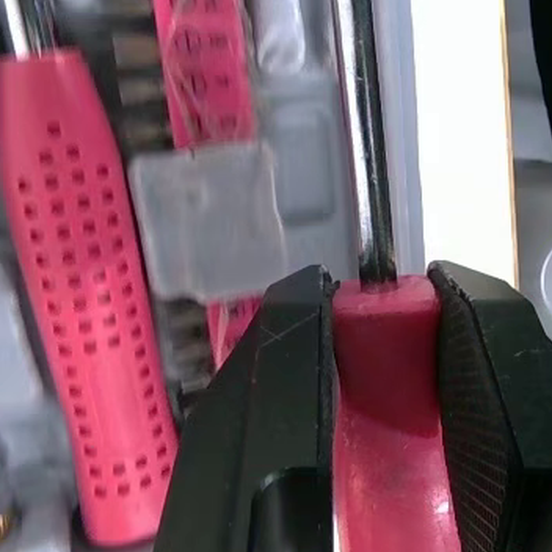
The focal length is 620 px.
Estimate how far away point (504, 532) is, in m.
0.061
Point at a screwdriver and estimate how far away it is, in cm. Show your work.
Pixel: (69, 215)
Edges: (6, 211), (125, 185)
Apparent size = sqrt((125 - 6)^2 + (211 - 185)^2) = 122 px
Physical size: about 2.2 cm
Distance from the camera = focal length * physical size / apparent size = 620 * 2.2 / 122 = 11.2 cm
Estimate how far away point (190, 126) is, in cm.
11.9
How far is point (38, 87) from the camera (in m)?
0.107
